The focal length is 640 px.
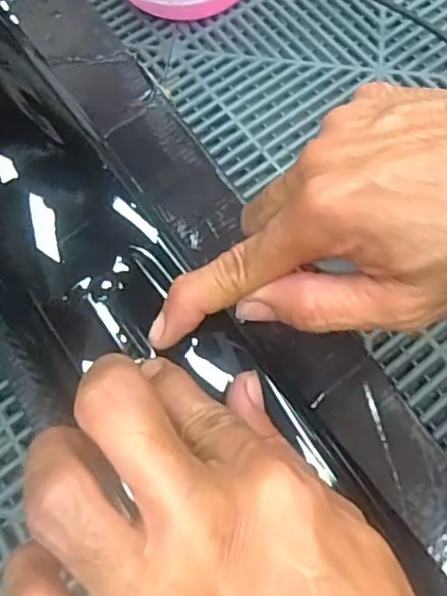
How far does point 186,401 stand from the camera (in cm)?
23.4

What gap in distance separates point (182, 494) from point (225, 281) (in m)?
0.091

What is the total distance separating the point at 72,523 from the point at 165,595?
30mm

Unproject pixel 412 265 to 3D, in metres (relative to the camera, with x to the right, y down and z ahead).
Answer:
(0.064, -0.012, 0.216)

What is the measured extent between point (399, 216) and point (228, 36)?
427 millimetres

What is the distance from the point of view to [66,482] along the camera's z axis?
174 millimetres

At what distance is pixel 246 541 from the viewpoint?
180 millimetres

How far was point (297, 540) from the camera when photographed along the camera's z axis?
0.181m

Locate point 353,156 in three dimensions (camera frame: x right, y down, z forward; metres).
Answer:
(0.048, -0.052, 0.227)

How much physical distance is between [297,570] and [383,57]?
49.7 cm

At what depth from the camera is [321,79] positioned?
0.555 m

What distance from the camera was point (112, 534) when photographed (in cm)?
17.6

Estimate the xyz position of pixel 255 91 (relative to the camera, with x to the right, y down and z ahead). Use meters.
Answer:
(0.029, -0.189, 0.556)

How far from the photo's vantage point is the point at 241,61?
0.567 metres

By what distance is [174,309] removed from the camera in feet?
0.838

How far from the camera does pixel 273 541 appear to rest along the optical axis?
0.591ft
